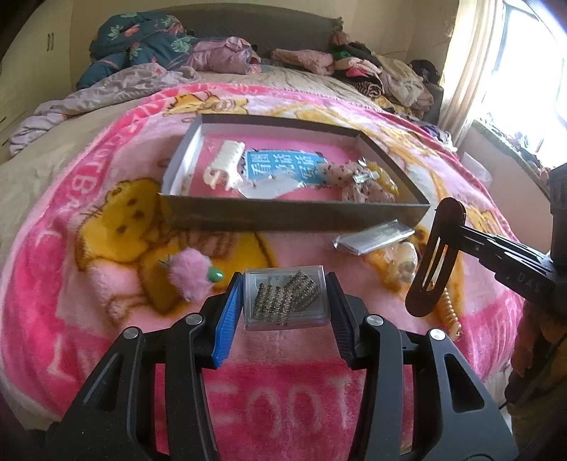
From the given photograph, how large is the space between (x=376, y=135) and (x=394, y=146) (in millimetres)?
61

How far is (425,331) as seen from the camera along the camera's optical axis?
0.548 ft

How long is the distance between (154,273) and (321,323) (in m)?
0.14

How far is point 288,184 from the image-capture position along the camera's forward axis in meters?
0.24

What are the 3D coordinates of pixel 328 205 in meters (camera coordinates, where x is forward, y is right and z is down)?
(0.194, 0.041, -0.019)

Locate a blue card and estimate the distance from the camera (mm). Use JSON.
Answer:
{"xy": [280, 167], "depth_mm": 286}

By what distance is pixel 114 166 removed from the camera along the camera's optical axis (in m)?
0.24

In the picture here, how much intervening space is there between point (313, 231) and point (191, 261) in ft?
0.41

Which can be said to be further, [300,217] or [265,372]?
[300,217]

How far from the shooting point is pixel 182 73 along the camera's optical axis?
2.187 feet

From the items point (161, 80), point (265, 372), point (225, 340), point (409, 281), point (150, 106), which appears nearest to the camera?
point (225, 340)

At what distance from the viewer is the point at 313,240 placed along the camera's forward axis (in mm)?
216

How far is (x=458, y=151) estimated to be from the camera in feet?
4.08

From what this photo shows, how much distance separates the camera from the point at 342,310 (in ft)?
0.27

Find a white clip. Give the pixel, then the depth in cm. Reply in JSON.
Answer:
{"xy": [227, 165], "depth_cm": 20.5}

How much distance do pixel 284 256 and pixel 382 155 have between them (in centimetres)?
25.8

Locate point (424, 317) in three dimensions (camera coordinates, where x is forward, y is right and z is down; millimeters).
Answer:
(177, 147, 94)

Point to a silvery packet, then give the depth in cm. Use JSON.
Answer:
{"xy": [374, 239], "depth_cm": 18.9}

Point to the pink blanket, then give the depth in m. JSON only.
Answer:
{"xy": [106, 220], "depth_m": 0.177}

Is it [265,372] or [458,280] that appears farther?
[458,280]

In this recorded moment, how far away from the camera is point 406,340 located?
64mm

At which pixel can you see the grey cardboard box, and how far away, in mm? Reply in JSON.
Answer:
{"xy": [291, 213], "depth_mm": 195}

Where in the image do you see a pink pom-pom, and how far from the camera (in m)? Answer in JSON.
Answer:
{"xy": [190, 275], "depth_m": 0.136}
